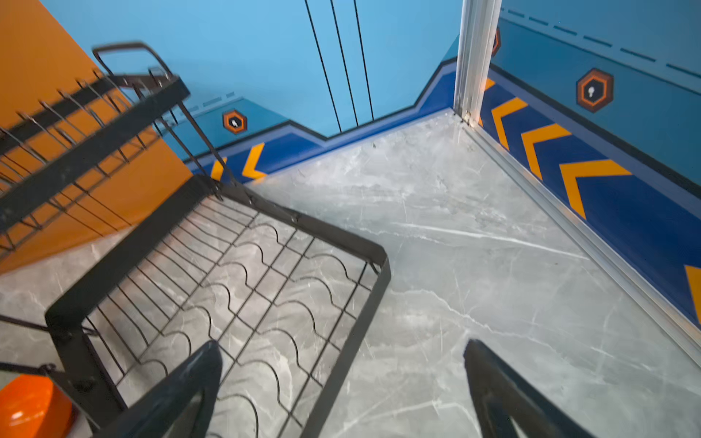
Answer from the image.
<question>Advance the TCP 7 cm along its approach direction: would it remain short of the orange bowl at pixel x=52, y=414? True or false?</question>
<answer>True.</answer>
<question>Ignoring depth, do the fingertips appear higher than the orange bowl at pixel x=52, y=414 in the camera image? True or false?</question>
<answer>True.</answer>
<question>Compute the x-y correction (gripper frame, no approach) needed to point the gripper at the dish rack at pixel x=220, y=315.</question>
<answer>Left 17.8 cm; down 19.0 cm.</answer>
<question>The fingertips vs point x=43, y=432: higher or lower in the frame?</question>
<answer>Higher.</answer>
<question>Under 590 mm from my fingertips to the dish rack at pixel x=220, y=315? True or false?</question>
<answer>True.</answer>
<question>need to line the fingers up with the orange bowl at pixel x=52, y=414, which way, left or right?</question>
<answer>Left.</answer>
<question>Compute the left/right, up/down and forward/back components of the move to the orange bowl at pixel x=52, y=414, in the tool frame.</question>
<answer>Left 33.2 cm; down 22.7 cm; forward 8.9 cm.</answer>
